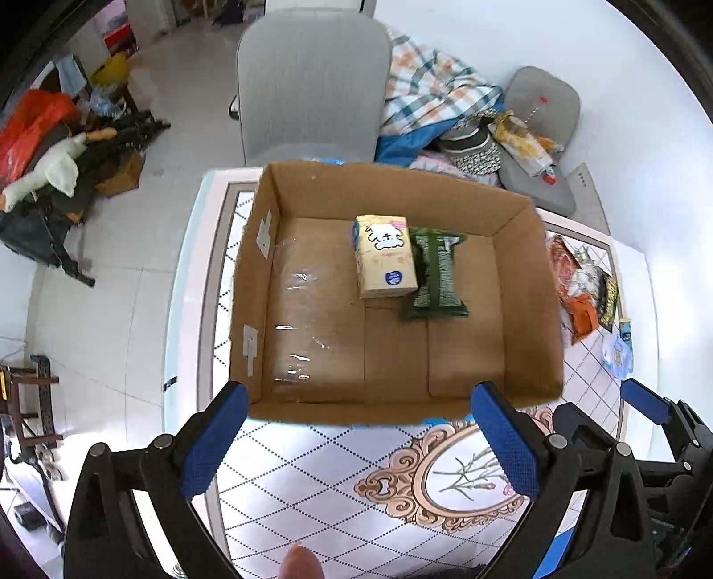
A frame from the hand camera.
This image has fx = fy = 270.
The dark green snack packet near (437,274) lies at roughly 30.8 cm from the camera.
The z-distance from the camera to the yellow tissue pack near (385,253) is 30.8 cm.
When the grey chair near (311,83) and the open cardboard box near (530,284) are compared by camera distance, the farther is the grey chair.
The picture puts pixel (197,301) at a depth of 32.1 cm.
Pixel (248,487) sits 27.7 cm from the camera.
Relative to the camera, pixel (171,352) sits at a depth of 30.2 cm.
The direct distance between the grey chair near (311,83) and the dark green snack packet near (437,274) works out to 60.3 cm.
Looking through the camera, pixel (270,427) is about 30.0 cm away.
